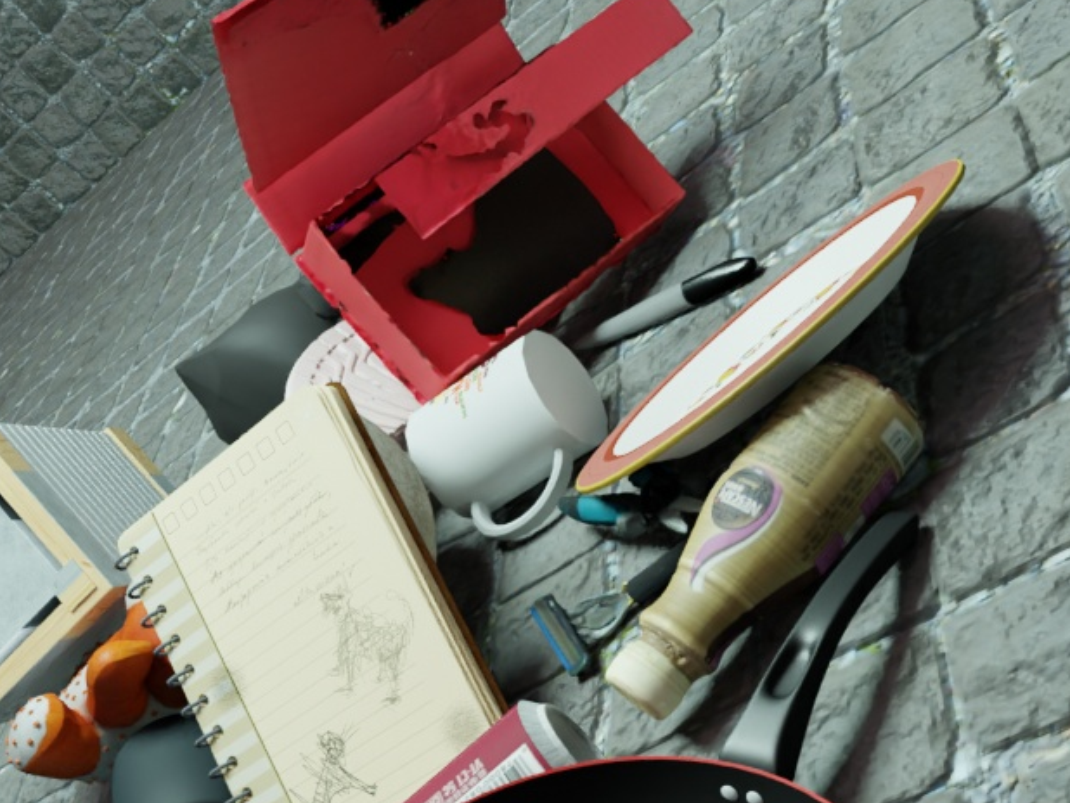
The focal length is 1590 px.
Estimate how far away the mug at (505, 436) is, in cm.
90.4
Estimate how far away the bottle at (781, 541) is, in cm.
67.3
